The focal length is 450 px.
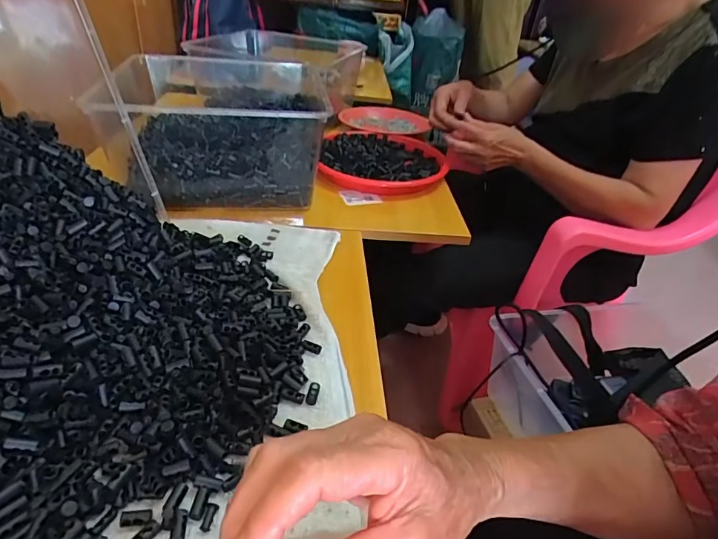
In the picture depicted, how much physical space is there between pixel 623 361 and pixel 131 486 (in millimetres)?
781

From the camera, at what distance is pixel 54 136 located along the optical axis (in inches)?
17.69

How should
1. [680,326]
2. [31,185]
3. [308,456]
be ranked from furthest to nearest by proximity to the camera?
[680,326] > [31,185] > [308,456]

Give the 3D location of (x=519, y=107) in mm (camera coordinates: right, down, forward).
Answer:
(337, -340, 950)

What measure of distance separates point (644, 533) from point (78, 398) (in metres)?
0.414

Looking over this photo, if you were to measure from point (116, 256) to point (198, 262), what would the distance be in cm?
8.0

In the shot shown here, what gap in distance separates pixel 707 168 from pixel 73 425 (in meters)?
0.886

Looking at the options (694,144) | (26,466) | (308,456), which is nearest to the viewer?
(308,456)

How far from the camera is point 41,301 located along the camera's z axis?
0.355 m

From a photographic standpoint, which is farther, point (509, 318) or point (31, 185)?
point (509, 318)

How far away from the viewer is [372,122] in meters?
1.021

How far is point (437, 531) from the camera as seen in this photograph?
0.699 feet

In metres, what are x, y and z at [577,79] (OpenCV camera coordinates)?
(0.407, -0.353, 0.843)

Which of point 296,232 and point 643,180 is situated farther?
point 643,180

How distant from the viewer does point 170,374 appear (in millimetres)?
344

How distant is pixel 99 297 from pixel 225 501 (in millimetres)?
201

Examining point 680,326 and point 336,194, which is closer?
point 336,194

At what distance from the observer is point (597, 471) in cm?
29.9

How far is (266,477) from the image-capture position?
0.648 feet

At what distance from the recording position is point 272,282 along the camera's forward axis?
0.489 meters

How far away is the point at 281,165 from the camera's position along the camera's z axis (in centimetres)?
60.8

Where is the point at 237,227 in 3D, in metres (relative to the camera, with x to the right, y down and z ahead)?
(-0.159, -0.055, 0.594)

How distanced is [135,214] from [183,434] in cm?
24.0
